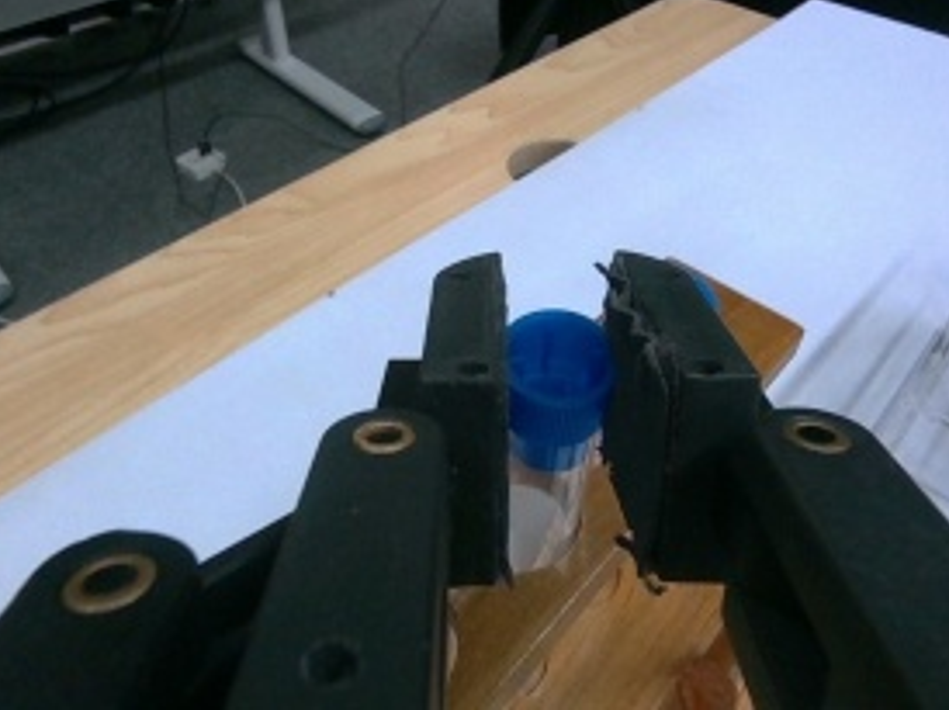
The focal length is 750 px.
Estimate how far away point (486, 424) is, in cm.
7.7
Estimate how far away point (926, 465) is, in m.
0.231
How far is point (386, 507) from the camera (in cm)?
6.2
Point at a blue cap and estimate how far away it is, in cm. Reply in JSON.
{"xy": [559, 337], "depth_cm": 9.6}
